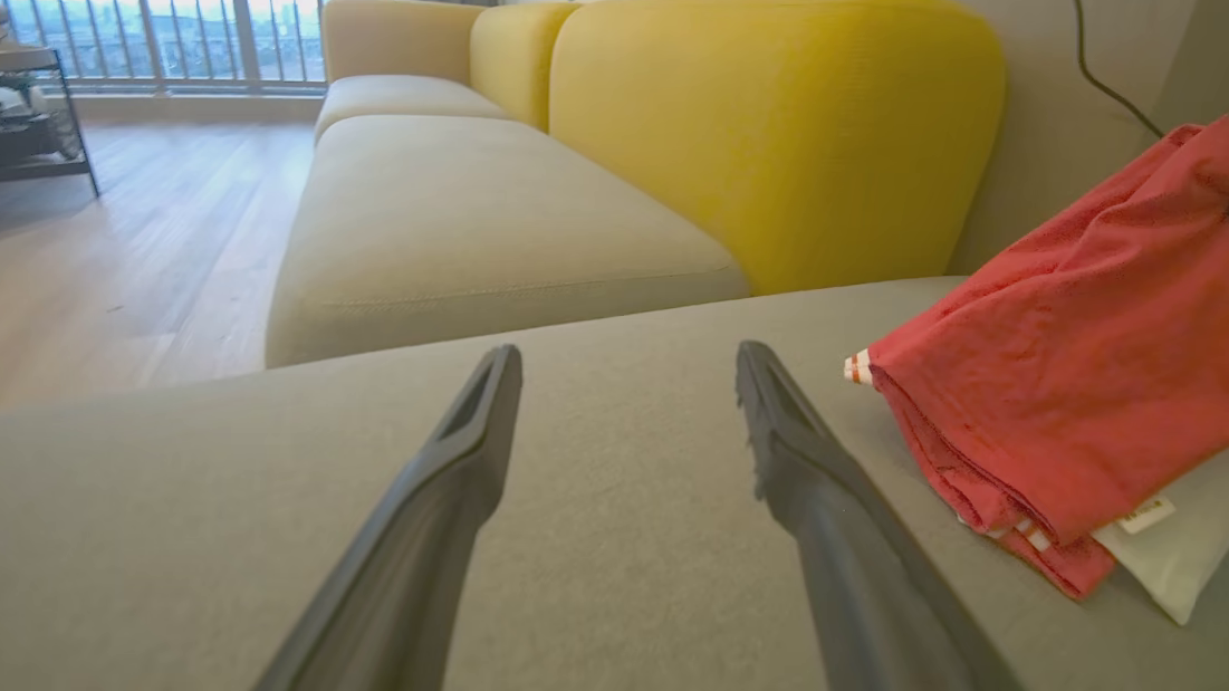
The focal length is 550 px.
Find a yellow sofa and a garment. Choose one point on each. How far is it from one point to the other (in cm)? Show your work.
Yellow sofa: pixel (781, 112), depth ≈ 70.4 cm
Garment: pixel (1115, 335), depth ≈ 25.3 cm
Difference in the image plane ≈ 27.3 cm
Depth difference = 70.4 − 25.3 = 45.1 cm
Straight-line distance = √(difference in the image plane² + depth difference²) = √(27.3² + 45.1²) = 52.7 cm
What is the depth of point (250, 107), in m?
3.138
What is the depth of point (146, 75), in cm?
296.4
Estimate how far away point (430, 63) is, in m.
2.507
